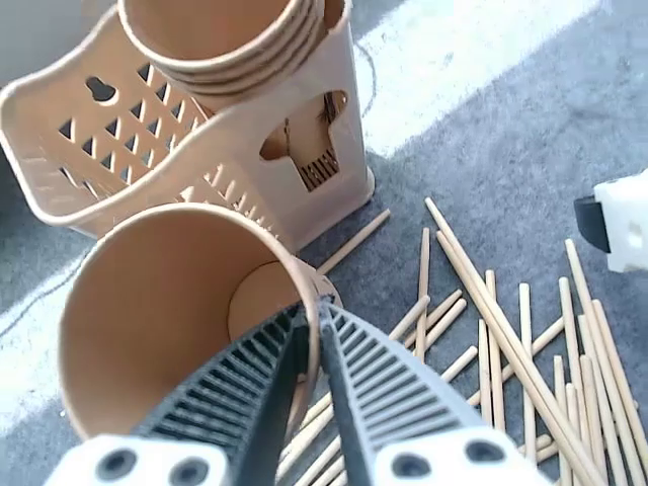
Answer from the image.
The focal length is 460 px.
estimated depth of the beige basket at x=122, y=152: 25.0 cm
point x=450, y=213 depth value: 30.8 cm
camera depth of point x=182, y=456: 7.3 cm
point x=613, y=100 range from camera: 31.0 cm
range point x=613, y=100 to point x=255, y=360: 31.9 cm
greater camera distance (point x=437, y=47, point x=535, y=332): Point x=437, y=47
